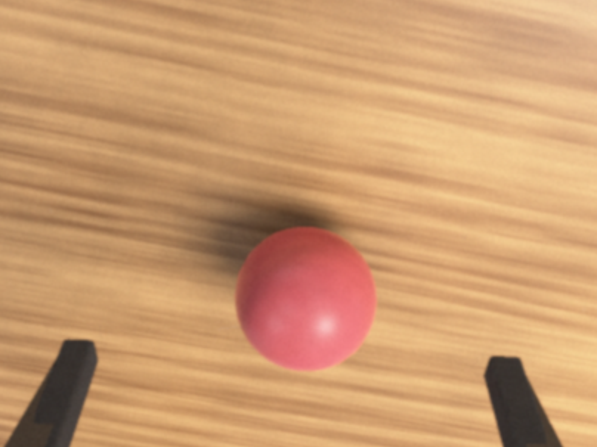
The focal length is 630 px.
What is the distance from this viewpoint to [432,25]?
0.147 meters

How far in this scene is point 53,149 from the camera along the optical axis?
6.91 inches

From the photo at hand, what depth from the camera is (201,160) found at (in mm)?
175

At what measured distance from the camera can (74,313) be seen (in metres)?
0.221

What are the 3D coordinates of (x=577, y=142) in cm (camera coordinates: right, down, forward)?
(7.3, -2.1, 16.6)

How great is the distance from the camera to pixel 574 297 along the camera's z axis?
0.666 ft

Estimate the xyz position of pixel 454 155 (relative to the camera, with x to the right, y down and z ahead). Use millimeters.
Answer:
(42, -19, 170)

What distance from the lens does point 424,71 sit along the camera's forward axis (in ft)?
0.507

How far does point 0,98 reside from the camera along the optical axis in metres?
0.165

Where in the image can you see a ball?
[305,298]

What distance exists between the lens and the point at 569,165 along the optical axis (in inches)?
6.73
